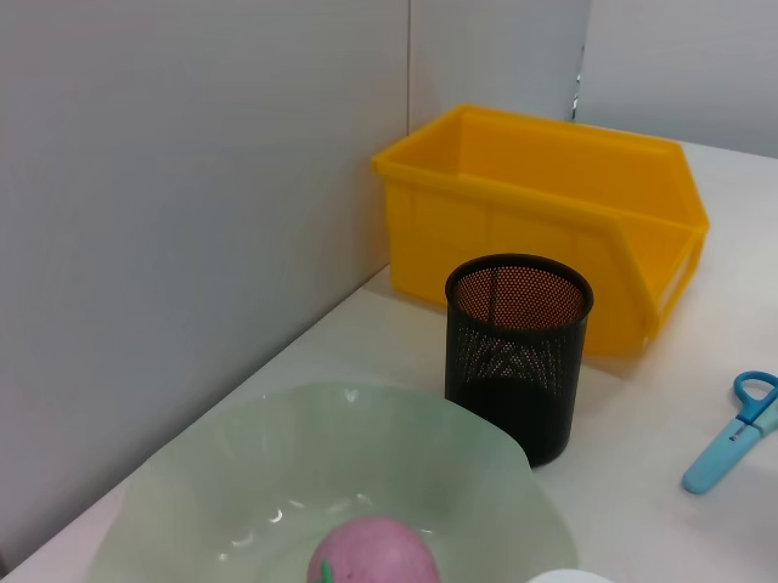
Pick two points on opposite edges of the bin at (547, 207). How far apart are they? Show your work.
True span ≈ 24.4 cm
Edge pixels: (384, 205), (699, 261)
Apparent span = sqrt((699 - 384)^2 + (261 - 205)^2) = 320 px
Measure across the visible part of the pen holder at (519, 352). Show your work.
True span ≈ 7.6 cm
Edge pixels: (446, 345), (579, 369)
Apparent span = sqrt((579 - 446)^2 + (369 - 345)^2) = 135 px
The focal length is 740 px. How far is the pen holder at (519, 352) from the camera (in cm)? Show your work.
Depth = focal length * true span / apparent span = 740 * 7.6 / 135 = 41.7 cm
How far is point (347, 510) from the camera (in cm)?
41.9
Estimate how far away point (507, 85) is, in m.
0.75
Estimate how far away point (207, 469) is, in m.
0.39
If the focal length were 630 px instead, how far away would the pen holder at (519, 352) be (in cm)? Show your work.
Depth = focal length * true span / apparent span = 630 * 7.6 / 135 = 35.5 cm
